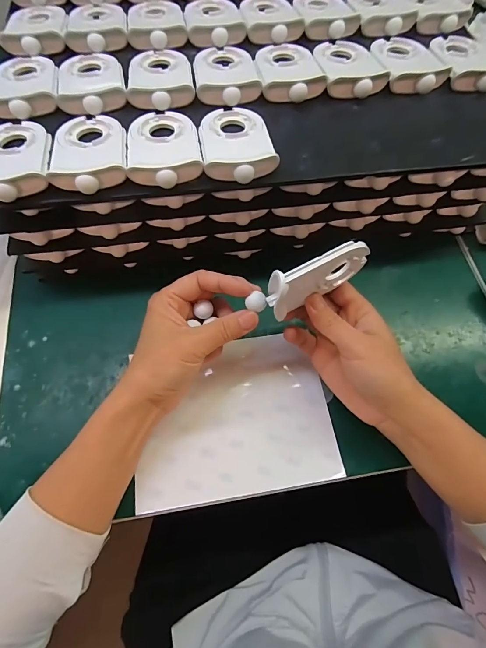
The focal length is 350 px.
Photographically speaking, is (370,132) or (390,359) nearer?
(390,359)

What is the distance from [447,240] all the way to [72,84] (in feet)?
1.354

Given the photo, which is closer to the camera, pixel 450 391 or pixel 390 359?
pixel 390 359

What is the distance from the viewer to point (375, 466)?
29.3 centimetres

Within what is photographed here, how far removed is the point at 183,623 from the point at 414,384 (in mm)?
325

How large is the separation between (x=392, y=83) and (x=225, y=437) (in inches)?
14.06

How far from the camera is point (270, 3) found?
37.9 centimetres

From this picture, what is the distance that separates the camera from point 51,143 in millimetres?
286

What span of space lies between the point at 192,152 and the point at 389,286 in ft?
0.774

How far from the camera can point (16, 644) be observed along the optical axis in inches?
8.34

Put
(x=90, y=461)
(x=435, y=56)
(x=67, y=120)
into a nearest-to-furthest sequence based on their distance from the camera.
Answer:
(x=90, y=461)
(x=67, y=120)
(x=435, y=56)

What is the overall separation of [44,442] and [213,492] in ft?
0.498

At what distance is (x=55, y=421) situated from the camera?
0.307 metres

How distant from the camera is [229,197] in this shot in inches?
11.84

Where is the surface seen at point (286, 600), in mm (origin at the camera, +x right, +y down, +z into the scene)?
(42, 267, 336)

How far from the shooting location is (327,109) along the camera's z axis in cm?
32.0

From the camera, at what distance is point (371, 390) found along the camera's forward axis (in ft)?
0.849

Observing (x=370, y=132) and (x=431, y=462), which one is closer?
(x=431, y=462)

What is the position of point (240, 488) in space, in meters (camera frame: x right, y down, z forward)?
(-0.002, 0.134, 0.283)

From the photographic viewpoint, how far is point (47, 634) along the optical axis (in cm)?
23.3

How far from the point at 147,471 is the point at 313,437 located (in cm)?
14.4

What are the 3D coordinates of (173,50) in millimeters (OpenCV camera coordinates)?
(-68, -269, 342)

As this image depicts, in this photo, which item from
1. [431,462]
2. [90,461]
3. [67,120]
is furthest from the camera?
[67,120]
